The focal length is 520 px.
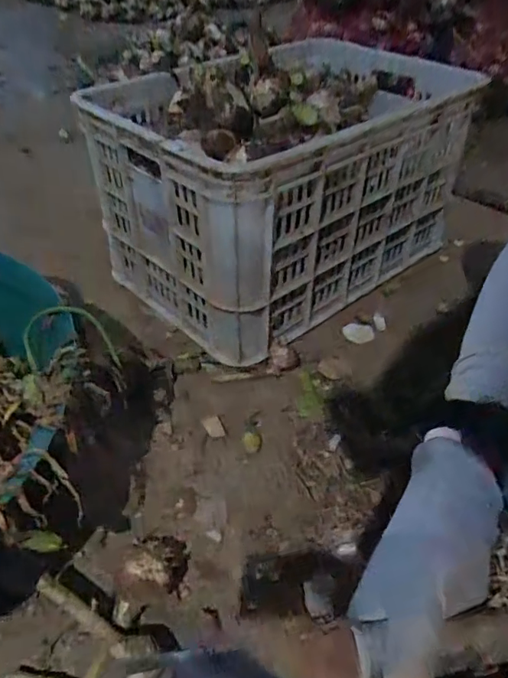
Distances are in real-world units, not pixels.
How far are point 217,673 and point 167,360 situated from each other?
0.474m

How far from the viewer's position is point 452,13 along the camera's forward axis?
3.920ft

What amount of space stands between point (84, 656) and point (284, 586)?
0.186 metres

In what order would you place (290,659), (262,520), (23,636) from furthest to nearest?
(262,520) > (23,636) > (290,659)

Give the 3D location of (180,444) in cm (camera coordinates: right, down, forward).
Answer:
(-8.8, 12.5, 62.2)

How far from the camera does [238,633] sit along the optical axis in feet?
1.536

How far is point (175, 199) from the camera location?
2.046 feet

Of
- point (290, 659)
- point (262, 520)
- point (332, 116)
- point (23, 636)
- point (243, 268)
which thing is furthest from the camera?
point (332, 116)

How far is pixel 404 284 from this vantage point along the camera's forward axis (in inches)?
33.51

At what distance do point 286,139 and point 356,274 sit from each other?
22.5 centimetres

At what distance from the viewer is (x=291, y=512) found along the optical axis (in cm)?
55.4

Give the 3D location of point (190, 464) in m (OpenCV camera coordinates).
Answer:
(-0.073, 0.144, 0.602)

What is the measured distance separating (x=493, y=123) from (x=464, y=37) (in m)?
0.219

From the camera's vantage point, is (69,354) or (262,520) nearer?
(69,354)

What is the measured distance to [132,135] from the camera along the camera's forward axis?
0.588 m

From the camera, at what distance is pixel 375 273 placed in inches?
31.98

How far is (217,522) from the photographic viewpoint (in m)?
0.550

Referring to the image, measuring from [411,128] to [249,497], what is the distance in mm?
498

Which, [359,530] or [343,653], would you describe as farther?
[359,530]

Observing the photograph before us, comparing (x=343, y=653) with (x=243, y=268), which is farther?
(x=243, y=268)

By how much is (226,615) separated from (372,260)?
1.718ft

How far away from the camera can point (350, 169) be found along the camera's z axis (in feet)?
2.064

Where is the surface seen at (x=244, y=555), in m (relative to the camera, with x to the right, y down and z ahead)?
(-0.010, 0.217, 0.526)
